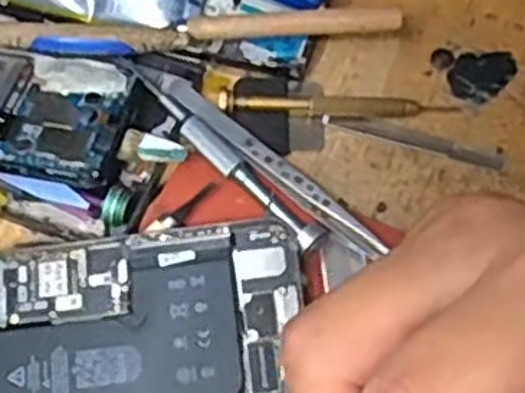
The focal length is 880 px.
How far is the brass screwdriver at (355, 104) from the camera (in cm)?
41.6
